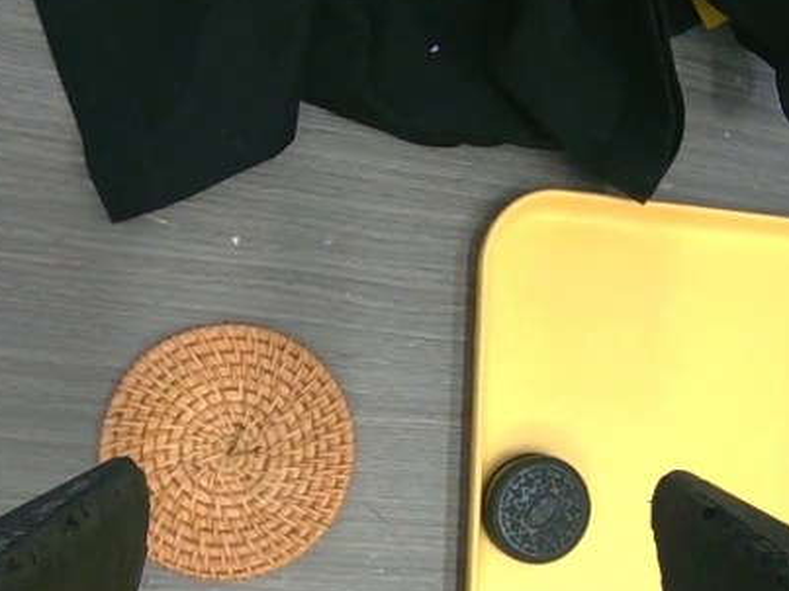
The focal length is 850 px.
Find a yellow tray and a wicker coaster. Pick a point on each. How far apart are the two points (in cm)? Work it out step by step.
Yellow tray: pixel (688, 339), depth ≈ 38.3 cm
Wicker coaster: pixel (228, 419), depth ≈ 32.4 cm
Gap in the image plane ≈ 19.9 cm
Depth gap = 38.3 - 32.4 = 5.9 cm
Straight-line distance = √(gap in the image plane² + depth gap²) = √(19.9² + 5.9²) = 20.8 cm
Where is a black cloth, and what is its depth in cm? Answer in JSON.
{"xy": [468, 26], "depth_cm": 33.5}
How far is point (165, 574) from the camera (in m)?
0.322
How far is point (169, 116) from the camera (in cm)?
30.3
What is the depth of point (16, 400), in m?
0.308
